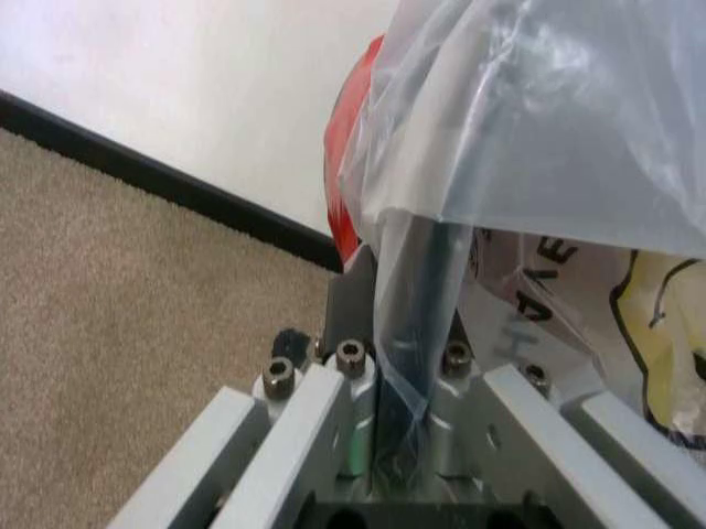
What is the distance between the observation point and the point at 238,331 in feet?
1.600

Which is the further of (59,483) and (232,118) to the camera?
(232,118)

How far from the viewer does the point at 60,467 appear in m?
0.351

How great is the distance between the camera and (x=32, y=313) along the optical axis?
412 mm

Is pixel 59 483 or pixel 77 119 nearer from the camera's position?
pixel 59 483

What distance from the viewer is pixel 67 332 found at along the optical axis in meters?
0.414

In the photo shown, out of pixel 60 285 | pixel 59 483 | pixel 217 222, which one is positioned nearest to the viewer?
pixel 59 483

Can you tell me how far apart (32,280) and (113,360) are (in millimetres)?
130

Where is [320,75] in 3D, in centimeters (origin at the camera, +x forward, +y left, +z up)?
(42.3, 3.8, 17.3)

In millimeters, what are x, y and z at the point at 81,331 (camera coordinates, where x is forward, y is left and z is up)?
(419, 321, -54)

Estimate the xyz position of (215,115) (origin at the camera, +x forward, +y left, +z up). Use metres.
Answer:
(0.467, 0.179, 0.152)

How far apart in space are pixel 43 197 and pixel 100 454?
0.979ft

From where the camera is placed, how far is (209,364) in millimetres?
451

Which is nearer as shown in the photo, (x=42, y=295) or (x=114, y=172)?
(x=42, y=295)

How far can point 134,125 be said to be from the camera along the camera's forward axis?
490mm

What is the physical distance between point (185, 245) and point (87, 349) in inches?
6.38

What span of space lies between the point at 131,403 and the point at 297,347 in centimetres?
20.3

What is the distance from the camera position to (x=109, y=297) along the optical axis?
451 millimetres

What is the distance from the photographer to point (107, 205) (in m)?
0.514

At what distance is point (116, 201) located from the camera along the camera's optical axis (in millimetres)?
521

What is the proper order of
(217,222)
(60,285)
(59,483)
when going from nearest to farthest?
(59,483) < (60,285) < (217,222)

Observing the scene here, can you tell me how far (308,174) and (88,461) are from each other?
350 mm

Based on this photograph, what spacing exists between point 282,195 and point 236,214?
0.263 feet
